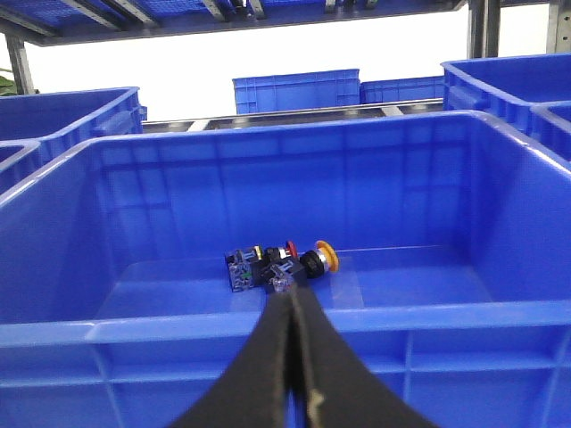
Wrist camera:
Estimate the true distance between pixel (50, 107) and pixel (245, 283). I need it in centimetres. Round it. Number only.
57
Compare pixel (87, 205) with pixel (252, 341): which one is closer to the camera?
pixel (252, 341)
If I'm looking through this camera, how far away is pixel (261, 274) in centimetres? Round it. Number only.
47
Report the point-to-point distance between pixel (87, 205) and pixel (215, 234). I need it in centimetres. Round it. Number only.
14
how far pixel (464, 290) from pixel (252, 341)
I need it in centimetres. Round it. Number only.
42
